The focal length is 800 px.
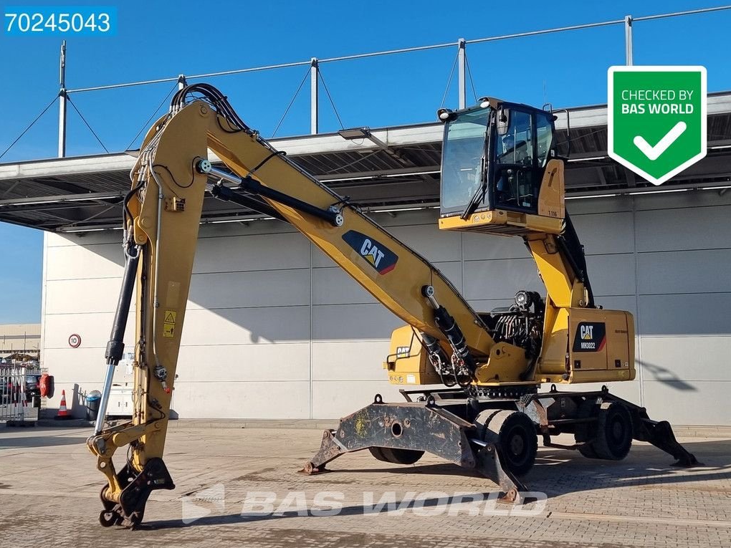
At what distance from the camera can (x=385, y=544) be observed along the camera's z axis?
24.7 ft

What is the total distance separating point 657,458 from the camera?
13.5 meters

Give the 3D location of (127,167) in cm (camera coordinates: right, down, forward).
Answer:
(-525, -235, 1779)

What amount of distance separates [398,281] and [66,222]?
48.7 feet

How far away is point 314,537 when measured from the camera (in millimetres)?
7823

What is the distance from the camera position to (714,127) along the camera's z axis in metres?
15.4

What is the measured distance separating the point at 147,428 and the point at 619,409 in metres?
7.71

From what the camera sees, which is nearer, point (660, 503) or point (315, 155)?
point (660, 503)

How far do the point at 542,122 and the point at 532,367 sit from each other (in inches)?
146

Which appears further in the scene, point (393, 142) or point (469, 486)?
point (393, 142)

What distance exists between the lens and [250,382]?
21.5 meters

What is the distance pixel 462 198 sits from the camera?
11236mm

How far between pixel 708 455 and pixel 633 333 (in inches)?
104

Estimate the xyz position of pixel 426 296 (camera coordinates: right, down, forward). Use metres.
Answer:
(0.87, 0.32, 11.53)

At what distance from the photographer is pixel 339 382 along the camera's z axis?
67.6 feet

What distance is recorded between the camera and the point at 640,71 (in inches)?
592

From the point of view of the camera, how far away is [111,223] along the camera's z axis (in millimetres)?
22729

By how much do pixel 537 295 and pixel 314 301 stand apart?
9.18 m

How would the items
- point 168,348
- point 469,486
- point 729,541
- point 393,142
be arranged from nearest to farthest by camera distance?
point 729,541 → point 168,348 → point 469,486 → point 393,142

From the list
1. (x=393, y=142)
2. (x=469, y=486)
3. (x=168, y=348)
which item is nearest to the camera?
(x=168, y=348)

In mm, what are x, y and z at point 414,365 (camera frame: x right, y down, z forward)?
(735, 1374, 12055)

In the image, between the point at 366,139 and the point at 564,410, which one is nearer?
the point at 564,410

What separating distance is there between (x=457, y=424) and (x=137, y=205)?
475 cm
